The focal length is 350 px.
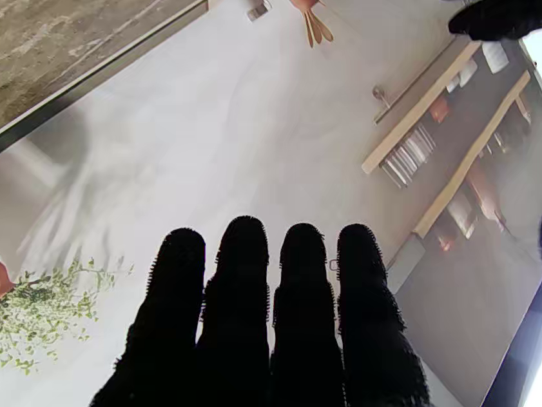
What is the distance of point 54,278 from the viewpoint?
0.56m

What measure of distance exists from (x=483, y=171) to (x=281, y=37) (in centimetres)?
59.7

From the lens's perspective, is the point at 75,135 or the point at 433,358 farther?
the point at 433,358

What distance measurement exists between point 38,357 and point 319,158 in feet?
1.84

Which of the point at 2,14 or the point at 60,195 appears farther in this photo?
the point at 60,195

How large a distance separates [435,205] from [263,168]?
424mm

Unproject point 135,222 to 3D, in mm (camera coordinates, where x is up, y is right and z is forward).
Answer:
(-31, -219, 603)

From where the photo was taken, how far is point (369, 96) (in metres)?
0.75

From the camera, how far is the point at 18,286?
0.54 m

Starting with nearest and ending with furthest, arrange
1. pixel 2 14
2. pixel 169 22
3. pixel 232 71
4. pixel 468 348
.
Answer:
pixel 2 14, pixel 169 22, pixel 232 71, pixel 468 348

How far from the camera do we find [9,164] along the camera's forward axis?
54.3 centimetres

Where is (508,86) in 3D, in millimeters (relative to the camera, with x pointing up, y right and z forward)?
(324, 658, 910)

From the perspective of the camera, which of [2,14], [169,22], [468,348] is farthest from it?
[468,348]

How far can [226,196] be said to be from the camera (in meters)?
0.65

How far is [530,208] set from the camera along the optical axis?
91.7 centimetres

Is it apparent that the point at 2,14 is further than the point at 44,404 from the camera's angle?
No

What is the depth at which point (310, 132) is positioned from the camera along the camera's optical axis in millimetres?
708

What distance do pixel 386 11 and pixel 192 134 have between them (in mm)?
533

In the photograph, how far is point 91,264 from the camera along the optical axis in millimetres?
579

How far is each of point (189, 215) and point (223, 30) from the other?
346 millimetres

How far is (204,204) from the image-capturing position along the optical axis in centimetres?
64.0

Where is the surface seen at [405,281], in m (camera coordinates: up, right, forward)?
(-0.172, 0.296, 0.746)

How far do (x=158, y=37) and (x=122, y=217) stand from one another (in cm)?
29.3
